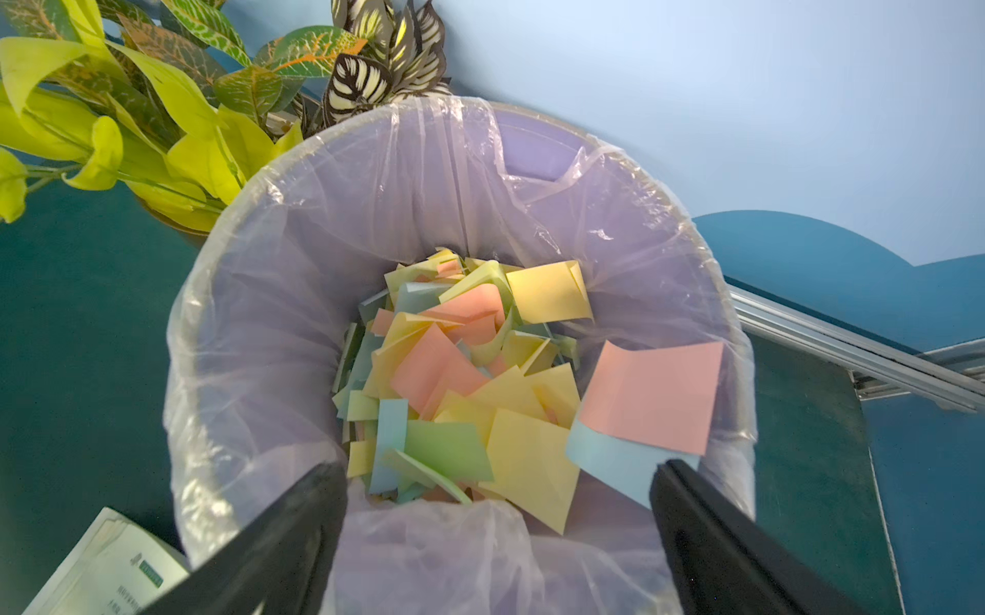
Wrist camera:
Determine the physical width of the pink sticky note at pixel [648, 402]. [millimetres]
65 millimetres
